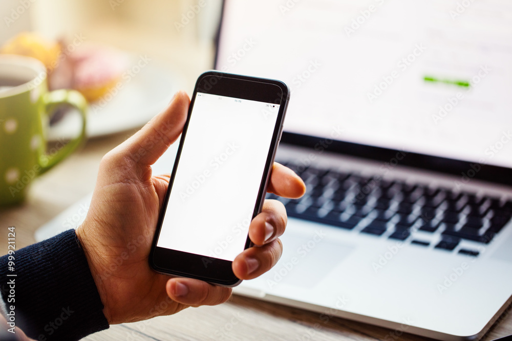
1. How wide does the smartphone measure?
Roughly 2.5 inches.
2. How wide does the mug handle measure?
Roughly 1.4 inches.
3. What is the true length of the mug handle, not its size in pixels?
Approximately 2.7 inches.
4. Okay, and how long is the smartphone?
close to 5.4 inches
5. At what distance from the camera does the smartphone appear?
Roughly 17.1 inches.
